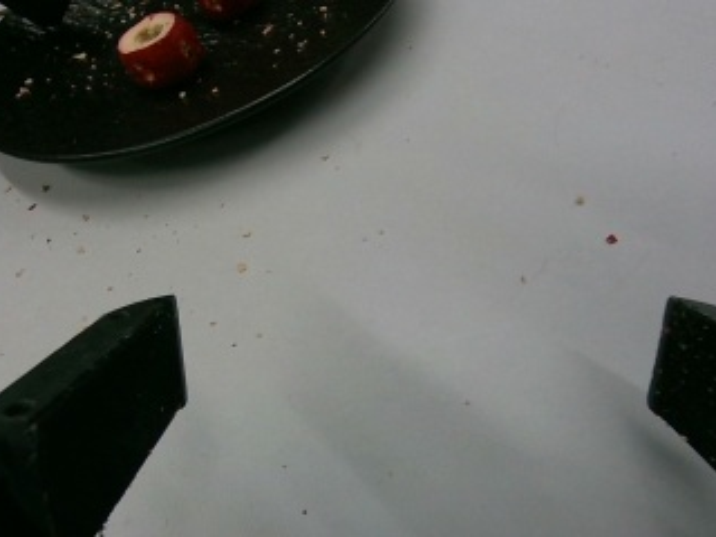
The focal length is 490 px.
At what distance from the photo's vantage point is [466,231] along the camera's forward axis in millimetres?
142

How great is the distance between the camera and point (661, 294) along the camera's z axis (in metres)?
0.12

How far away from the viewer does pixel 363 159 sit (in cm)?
16.8

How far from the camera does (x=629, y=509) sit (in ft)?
0.32

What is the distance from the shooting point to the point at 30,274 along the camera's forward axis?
174 millimetres

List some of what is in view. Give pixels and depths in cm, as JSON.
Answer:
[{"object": "plate", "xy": [43, 110], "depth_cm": 20.4}]

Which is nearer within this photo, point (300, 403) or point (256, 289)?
point (300, 403)

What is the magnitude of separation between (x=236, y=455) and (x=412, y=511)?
0.150ft

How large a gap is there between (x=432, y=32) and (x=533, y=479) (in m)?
0.17

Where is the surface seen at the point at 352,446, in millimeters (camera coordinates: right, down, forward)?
(-1, 42, 116)

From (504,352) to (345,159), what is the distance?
88 mm

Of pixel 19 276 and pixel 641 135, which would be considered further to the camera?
pixel 19 276

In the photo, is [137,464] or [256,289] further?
[256,289]

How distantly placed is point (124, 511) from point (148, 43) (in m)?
0.16

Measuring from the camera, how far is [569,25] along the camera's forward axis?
183mm

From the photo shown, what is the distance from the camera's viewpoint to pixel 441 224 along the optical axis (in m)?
0.15

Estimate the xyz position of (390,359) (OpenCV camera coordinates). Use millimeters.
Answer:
(8, 23, 126)

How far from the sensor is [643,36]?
171 mm
